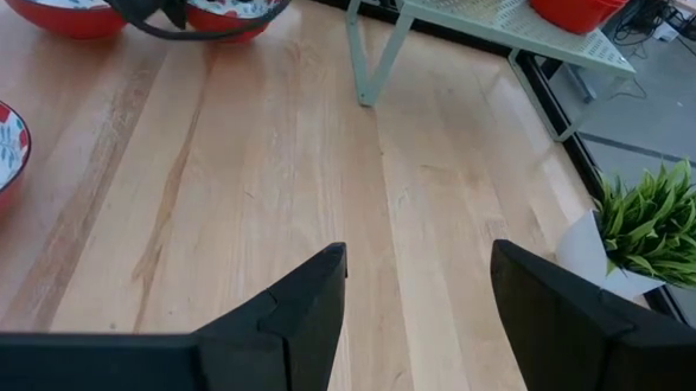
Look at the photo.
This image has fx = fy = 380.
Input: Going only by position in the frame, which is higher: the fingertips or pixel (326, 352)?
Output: the fingertips
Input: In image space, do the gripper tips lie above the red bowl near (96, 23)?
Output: no
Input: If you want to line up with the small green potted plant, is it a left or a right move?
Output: right
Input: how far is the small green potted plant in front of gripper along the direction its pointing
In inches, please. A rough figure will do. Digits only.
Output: 7
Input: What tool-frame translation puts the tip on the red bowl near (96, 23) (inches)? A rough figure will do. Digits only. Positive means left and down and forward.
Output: 11, -3, 11
